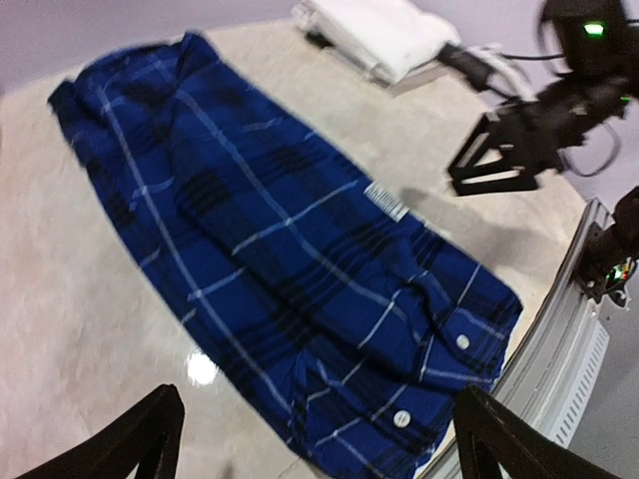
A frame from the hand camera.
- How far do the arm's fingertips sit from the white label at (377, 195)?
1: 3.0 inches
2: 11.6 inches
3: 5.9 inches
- 2
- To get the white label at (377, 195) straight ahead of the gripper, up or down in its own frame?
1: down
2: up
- 1
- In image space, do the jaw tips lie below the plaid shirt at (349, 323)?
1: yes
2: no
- 1
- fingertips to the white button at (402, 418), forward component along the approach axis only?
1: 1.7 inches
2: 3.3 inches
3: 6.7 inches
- 2
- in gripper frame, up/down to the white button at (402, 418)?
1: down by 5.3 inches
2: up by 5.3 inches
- 1
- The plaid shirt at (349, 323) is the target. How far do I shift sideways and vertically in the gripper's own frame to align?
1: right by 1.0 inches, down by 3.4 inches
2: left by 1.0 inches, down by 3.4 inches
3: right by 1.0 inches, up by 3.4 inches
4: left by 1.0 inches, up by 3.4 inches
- 1
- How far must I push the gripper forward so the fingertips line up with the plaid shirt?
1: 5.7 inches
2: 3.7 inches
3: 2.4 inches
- 1
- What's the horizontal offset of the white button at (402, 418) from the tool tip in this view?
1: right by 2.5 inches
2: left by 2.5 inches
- 1
